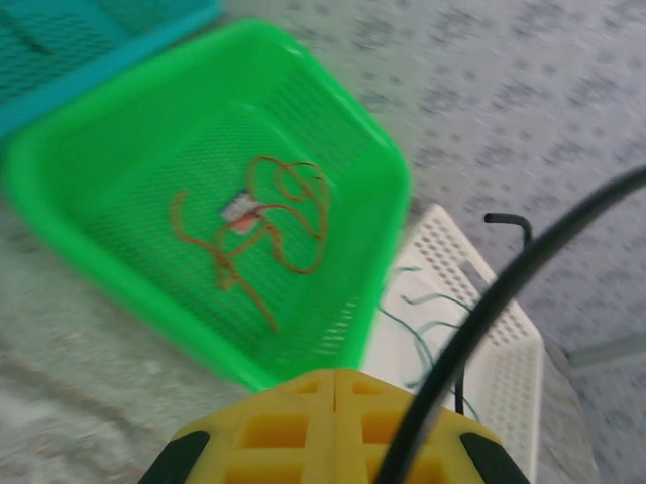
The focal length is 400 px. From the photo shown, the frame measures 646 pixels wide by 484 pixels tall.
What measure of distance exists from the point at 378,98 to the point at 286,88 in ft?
0.38

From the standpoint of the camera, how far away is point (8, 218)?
27.6cm

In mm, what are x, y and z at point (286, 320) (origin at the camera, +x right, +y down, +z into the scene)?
(-40, 75, 382)

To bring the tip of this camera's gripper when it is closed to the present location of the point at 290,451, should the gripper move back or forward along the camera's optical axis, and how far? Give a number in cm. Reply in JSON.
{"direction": "back", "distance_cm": 3.4}

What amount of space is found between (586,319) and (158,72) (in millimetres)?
840

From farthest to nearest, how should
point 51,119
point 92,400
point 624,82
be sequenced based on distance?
point 624,82
point 92,400
point 51,119

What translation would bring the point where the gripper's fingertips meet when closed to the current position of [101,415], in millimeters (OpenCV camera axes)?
(-151, 80, 166)

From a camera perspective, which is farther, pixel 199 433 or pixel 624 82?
pixel 624 82

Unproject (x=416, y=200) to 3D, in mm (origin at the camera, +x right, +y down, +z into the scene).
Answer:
(137, -66, 616)

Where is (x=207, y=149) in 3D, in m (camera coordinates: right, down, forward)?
(-0.128, -0.099, 0.421)

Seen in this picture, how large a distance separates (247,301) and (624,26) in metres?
0.48

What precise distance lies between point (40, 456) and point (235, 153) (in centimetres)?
31.9

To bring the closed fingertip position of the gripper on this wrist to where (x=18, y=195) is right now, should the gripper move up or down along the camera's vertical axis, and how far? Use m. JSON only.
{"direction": "up", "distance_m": 0.059}

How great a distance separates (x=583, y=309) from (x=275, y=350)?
0.67 metres

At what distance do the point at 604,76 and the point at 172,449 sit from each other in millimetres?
559

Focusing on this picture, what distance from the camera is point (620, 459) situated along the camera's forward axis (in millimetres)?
713

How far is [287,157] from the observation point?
500 millimetres

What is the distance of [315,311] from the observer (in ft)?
1.22

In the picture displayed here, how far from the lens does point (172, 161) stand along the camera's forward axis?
38.5 centimetres

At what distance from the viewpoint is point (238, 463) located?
59 mm

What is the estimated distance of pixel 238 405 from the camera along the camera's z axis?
72 mm

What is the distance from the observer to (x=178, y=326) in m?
0.22

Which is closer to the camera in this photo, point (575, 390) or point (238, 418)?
point (238, 418)

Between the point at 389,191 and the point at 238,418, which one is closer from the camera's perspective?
the point at 238,418

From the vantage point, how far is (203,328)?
0.743 feet

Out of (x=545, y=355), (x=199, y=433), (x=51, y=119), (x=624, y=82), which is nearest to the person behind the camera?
(x=199, y=433)

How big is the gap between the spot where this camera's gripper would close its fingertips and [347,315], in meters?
0.24
